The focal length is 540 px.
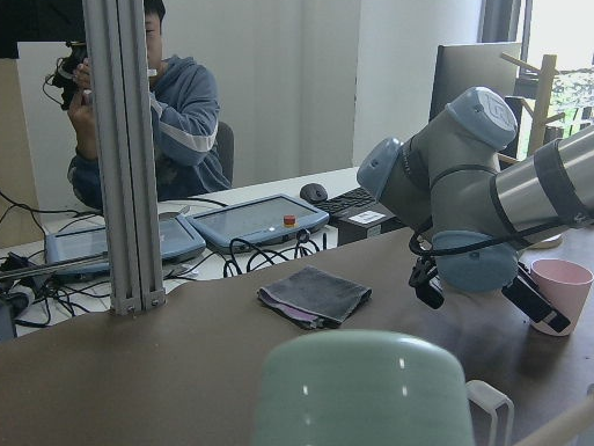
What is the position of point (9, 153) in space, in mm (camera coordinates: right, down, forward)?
(-597, -145, 1139)

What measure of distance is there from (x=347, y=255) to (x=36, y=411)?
53.2 cm

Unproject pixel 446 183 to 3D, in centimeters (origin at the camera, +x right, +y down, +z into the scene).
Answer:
(15.5, -4.1, 55.2)

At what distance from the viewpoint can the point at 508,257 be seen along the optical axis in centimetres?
50.3

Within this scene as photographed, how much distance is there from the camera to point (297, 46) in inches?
102.19

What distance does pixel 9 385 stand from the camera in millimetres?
600

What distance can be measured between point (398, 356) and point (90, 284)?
100.3 cm

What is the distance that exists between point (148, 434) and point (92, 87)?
38.9 cm

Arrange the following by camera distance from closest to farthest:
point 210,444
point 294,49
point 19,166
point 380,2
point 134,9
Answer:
point 210,444, point 134,9, point 19,166, point 380,2, point 294,49

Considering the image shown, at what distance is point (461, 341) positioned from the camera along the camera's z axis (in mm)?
688

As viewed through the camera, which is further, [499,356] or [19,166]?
[19,166]

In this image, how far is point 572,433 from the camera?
0.30 metres

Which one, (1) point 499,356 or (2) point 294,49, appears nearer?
(1) point 499,356

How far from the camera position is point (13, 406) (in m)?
0.57

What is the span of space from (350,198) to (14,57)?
0.85 meters

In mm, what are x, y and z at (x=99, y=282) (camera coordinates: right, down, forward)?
(-376, 112, 1044)

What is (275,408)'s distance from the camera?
12.6 cm

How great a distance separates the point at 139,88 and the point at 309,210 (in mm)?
744

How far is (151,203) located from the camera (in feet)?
2.31

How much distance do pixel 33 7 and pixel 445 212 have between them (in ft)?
3.14

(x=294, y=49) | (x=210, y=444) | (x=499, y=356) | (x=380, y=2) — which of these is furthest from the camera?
(x=294, y=49)

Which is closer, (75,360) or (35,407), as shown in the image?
(35,407)

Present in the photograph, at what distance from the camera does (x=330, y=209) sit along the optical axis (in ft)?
4.52
